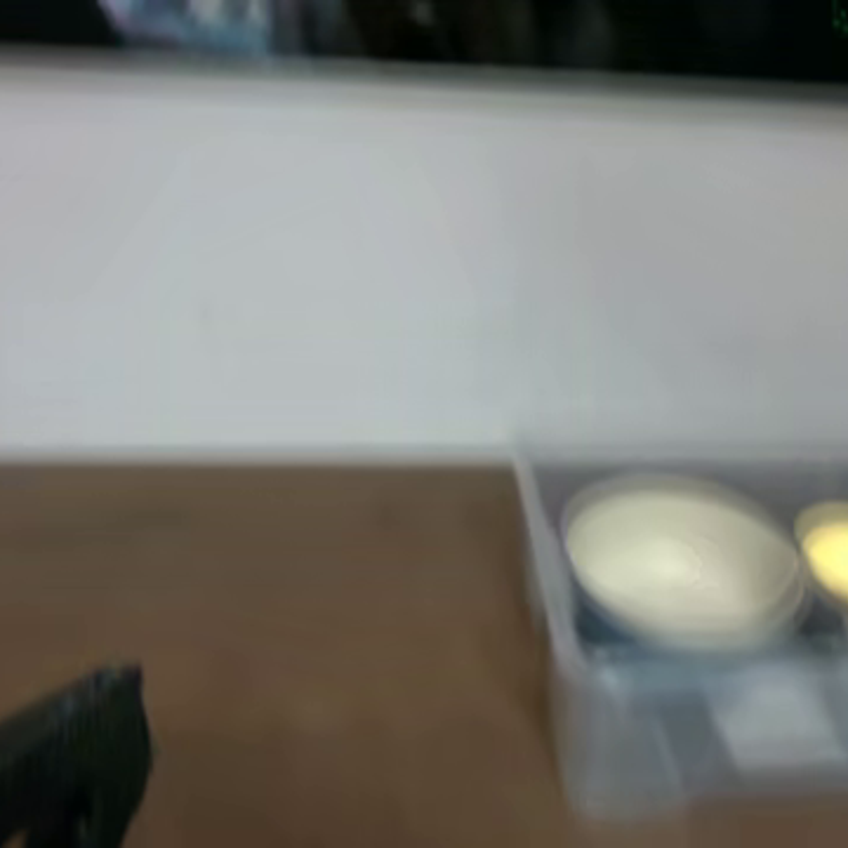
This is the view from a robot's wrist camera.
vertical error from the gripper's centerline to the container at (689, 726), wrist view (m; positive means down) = 0.266
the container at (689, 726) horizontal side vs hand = right
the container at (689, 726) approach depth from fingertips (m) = 0.238
